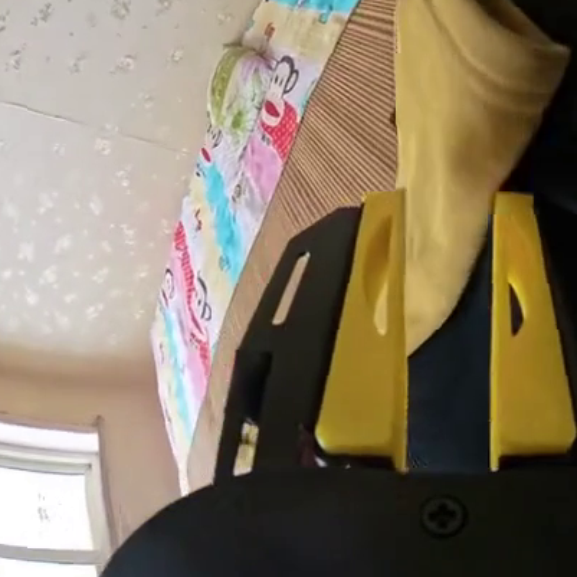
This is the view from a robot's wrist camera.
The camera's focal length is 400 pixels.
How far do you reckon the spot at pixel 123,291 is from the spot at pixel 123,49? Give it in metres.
about 0.955 m

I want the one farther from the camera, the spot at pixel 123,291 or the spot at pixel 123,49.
the spot at pixel 123,291

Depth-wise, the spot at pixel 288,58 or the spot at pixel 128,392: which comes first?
the spot at pixel 288,58

